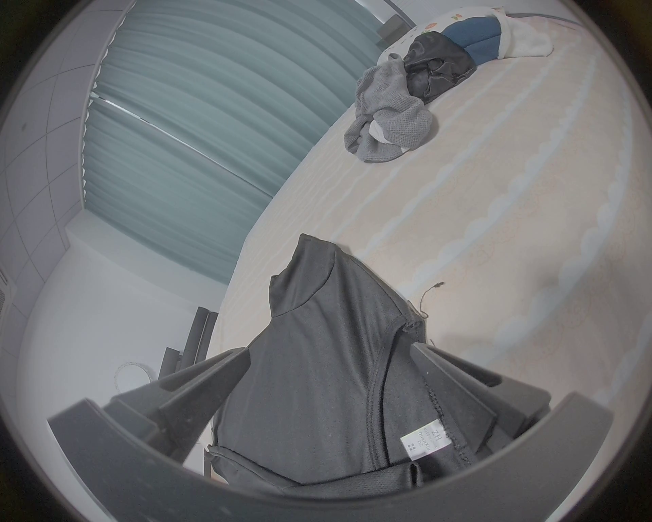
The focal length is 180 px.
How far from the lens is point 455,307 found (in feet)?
0.36

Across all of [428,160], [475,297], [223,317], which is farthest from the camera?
[223,317]

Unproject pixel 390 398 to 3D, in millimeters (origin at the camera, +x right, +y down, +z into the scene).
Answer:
(50, 105, 109)

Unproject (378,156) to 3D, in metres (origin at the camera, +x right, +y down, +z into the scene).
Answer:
(0.090, -0.179, 0.265)

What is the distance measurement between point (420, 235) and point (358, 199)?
14.8 cm

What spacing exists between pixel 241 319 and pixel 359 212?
47.7 centimetres

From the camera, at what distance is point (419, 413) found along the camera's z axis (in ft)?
0.29

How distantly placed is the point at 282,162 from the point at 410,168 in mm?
1386

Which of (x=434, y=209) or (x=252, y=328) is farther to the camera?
(x=252, y=328)

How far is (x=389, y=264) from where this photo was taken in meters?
0.18

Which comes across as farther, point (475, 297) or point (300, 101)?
point (300, 101)

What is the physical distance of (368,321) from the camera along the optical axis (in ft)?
0.52

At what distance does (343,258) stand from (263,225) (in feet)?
3.02

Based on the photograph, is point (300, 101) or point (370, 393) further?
point (300, 101)

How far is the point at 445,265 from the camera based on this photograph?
0.13m

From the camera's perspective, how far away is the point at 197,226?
1679 millimetres

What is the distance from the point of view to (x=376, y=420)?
0.342 ft

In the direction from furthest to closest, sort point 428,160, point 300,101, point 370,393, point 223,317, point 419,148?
point 300,101, point 223,317, point 419,148, point 428,160, point 370,393

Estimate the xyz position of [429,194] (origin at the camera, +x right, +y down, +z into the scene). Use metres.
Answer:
(0.115, -0.074, 0.169)

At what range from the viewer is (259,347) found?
1.023 ft

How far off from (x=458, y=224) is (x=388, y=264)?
0.255 feet

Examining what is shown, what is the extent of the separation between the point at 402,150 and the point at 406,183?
7.7 centimetres

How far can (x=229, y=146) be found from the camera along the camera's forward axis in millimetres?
1160
